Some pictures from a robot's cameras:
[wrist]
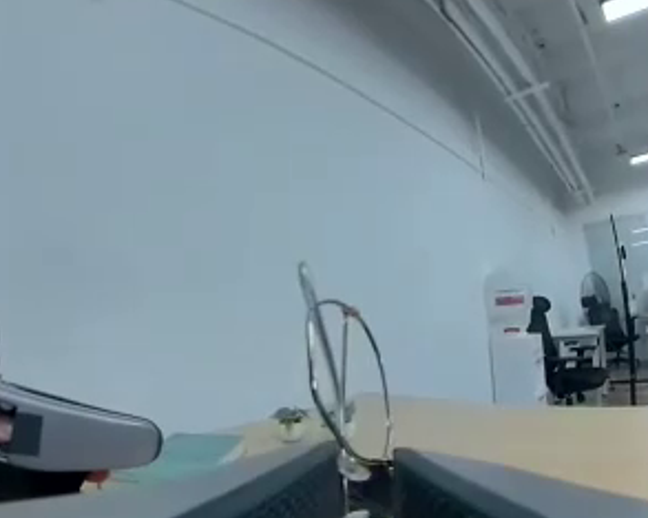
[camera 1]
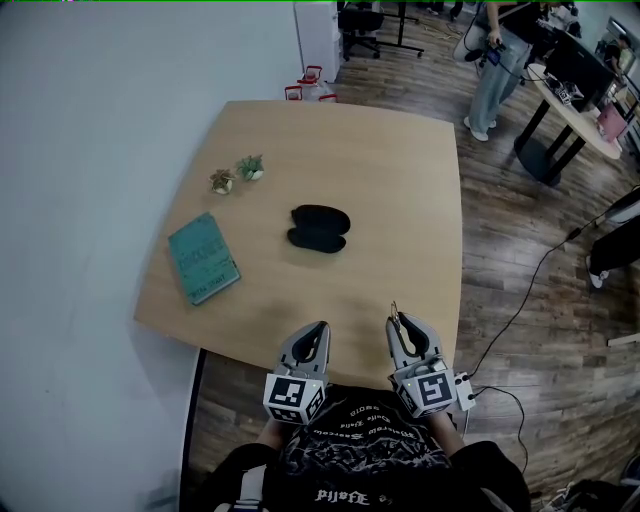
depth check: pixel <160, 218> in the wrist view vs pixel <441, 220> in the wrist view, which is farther pixel <441, 220> in the wrist view
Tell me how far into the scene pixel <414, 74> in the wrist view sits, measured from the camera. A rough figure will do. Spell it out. two hundred thirteen centimetres
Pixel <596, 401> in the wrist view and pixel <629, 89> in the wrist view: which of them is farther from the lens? pixel <629, 89> in the wrist view
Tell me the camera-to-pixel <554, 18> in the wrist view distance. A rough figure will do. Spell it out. two hundred forty-three centimetres
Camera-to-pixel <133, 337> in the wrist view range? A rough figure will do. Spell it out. seventy-nine centimetres
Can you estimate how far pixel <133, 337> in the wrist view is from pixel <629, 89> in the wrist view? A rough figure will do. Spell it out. five hundred twenty-seven centimetres
